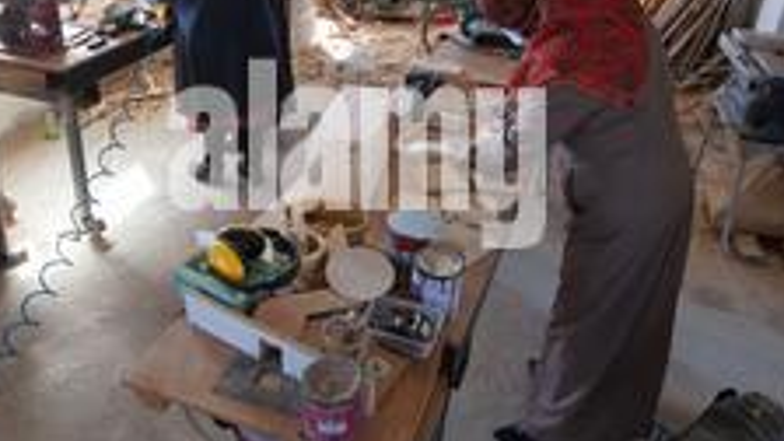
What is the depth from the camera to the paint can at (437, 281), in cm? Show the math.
Edge pixels: (439, 243), (439, 319)
Real span across the line of sight ~ 15.8 cm
Apparent span = 319 - 243 = 76 px
Focal length ~ 710 px
Depth = focal length * real span / apparent span = 710 * 15.8 / 76 = 147.6 cm
